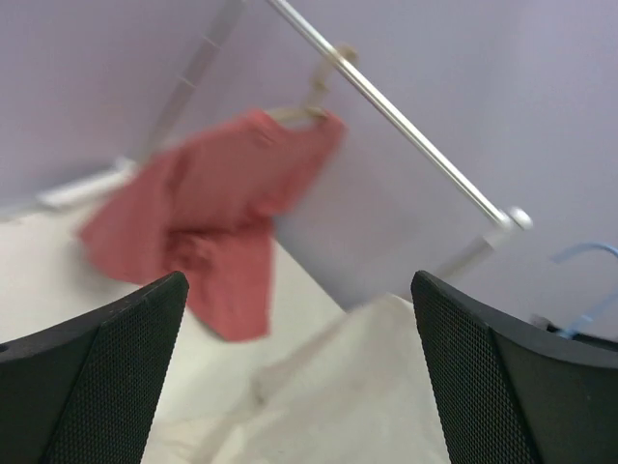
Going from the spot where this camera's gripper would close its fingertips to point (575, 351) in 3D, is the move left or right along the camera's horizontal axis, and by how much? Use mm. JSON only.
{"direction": "right", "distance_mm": 60}

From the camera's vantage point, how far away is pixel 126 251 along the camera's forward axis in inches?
20.44

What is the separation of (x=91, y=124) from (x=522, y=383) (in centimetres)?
68.7

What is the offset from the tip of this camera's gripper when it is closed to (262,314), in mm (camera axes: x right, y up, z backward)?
(-97, -134, -604)

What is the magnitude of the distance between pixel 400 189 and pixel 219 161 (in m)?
0.422

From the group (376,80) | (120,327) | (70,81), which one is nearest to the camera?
(120,327)

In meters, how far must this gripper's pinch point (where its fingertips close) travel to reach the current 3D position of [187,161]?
0.381

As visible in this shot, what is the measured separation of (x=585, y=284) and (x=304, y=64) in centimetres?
72.0

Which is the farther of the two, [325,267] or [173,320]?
[325,267]

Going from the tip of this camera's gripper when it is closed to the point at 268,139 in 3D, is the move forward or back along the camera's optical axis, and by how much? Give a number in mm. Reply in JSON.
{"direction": "forward", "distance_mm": 416}

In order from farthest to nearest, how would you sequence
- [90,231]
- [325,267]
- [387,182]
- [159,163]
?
[325,267] > [387,182] > [90,231] > [159,163]

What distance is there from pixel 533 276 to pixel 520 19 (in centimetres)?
47.8

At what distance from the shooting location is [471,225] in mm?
775

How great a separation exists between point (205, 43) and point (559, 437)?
0.666 m

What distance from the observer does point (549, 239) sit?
0.724 meters

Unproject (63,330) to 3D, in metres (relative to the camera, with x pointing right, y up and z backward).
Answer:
(-0.061, -0.023, -0.090)

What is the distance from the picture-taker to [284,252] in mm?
926

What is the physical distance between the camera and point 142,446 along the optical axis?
113mm

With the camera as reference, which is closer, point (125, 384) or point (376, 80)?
point (125, 384)

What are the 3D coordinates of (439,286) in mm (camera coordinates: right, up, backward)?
(41, -17, -124)

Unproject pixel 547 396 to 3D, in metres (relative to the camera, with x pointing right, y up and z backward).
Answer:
(0.041, -0.028, -0.065)

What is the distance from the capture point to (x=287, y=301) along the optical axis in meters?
0.828

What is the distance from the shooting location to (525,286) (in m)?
0.777

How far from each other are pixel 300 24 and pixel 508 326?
547 mm

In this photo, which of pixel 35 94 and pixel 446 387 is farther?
pixel 35 94

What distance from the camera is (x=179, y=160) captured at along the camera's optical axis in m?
0.466

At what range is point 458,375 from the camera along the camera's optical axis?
0.106 m
